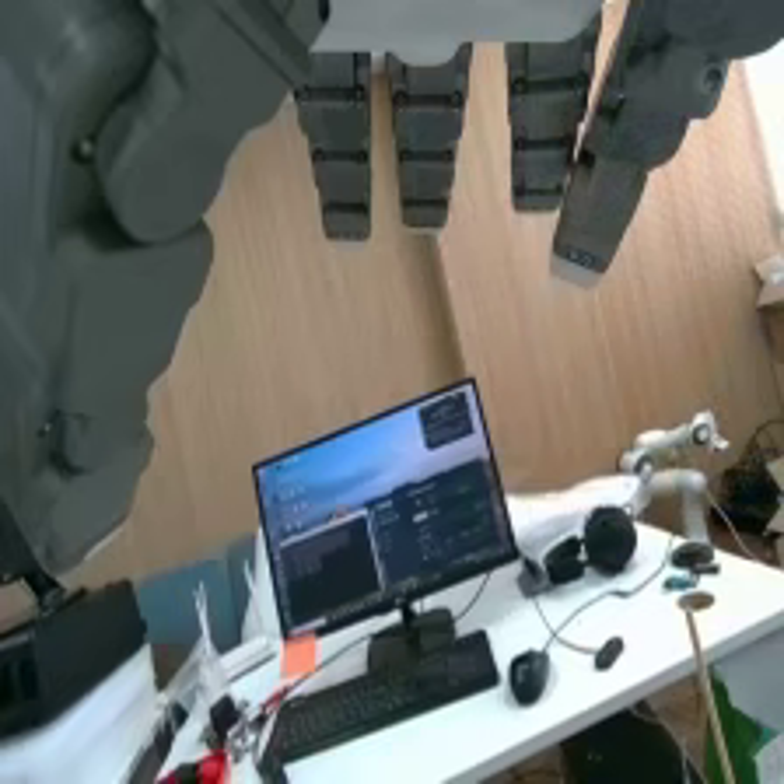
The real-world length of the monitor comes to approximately 52.7 cm.
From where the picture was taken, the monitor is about 107.9 cm away.
